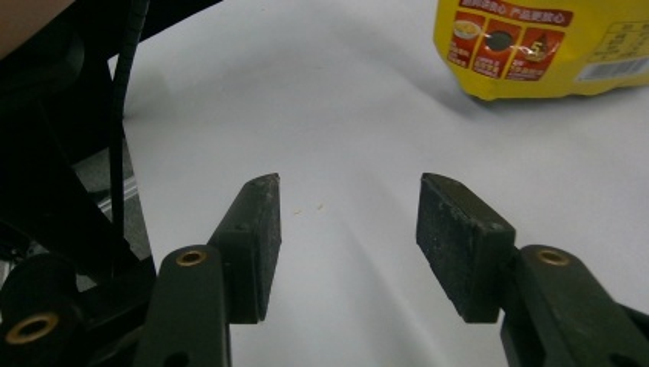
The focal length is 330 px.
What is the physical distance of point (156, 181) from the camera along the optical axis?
0.762ft

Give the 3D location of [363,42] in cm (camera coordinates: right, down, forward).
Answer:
(3.2, -11.4, 26.8)

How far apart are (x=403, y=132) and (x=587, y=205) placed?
100 mm

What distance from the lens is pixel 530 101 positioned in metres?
0.20

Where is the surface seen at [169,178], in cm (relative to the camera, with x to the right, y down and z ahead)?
(-10.8, -0.3, 23.2)

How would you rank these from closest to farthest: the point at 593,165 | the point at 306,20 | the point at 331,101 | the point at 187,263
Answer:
the point at 187,263, the point at 593,165, the point at 331,101, the point at 306,20

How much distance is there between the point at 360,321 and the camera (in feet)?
0.49

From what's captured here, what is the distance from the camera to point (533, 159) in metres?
0.18

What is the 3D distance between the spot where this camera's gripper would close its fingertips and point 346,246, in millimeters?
66

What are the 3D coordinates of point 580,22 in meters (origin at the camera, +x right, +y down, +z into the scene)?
(0.116, -0.073, 0.149)

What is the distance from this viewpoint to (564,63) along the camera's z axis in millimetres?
165

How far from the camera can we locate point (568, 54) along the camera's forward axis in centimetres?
16.1

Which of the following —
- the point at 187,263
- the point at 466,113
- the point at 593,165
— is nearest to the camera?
the point at 187,263

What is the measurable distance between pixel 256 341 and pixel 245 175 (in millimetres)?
102

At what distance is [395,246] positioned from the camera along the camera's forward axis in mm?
167

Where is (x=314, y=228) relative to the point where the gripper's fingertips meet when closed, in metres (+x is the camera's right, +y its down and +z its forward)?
(-0.014, 0.018, 0.071)

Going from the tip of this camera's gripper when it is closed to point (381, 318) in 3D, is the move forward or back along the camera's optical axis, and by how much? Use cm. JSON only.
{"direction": "forward", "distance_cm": 3.7}

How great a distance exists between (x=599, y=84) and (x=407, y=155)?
0.348 ft

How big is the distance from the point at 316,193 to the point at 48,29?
228 millimetres

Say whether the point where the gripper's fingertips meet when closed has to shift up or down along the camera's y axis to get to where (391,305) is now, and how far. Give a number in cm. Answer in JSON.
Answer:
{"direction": "down", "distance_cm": 4.9}

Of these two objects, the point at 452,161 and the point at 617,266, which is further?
the point at 452,161

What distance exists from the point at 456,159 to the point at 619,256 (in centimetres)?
8.2

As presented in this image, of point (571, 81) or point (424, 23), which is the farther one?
point (424, 23)

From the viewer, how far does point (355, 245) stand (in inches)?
6.77

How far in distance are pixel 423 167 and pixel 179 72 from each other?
23.8 centimetres

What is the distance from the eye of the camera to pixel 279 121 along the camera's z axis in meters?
0.24

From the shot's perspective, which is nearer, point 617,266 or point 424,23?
point 617,266
